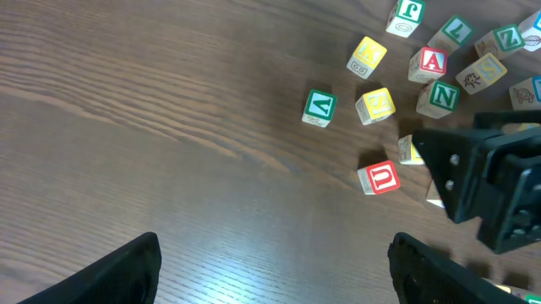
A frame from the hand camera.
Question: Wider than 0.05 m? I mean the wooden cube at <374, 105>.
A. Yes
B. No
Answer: B

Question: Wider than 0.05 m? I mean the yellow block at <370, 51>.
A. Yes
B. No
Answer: B

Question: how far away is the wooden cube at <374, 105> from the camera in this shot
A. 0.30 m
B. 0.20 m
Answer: A

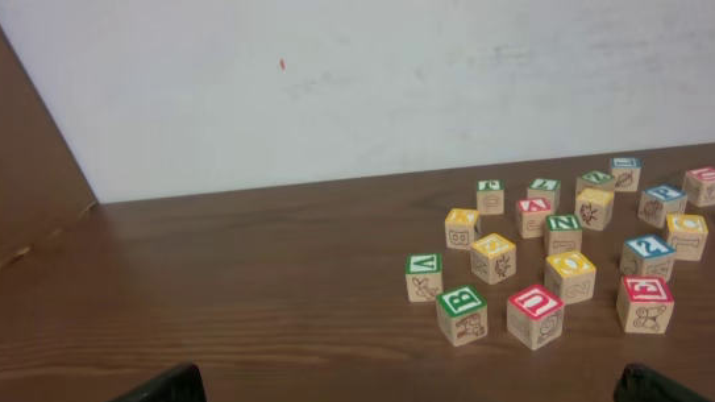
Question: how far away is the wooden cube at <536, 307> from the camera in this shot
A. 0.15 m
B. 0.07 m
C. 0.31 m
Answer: C

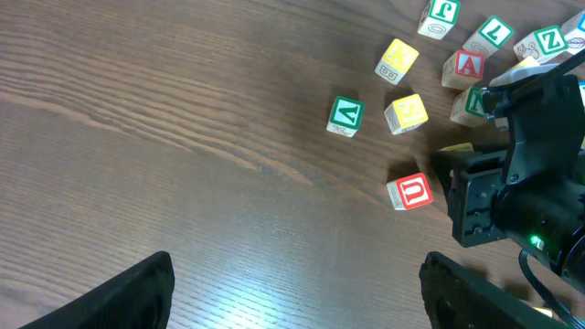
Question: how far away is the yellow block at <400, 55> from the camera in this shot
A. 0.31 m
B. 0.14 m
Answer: A

